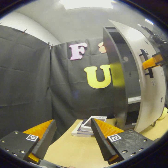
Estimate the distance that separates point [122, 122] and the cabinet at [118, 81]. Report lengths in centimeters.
About 34.2 cm.
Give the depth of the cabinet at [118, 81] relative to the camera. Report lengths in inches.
About 21.3 in.
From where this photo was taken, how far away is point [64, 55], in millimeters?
About 1085 mm.
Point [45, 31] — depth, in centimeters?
About 155.4 cm.
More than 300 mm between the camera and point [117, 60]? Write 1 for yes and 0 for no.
1
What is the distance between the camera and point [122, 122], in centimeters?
About 40.7 cm.
